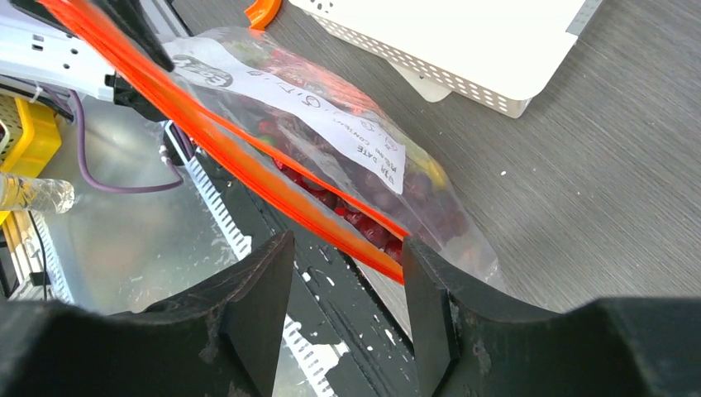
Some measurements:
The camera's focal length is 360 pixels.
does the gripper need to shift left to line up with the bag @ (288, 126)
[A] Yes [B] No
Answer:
[A]
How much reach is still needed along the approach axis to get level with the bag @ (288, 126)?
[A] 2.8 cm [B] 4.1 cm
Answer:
[B]
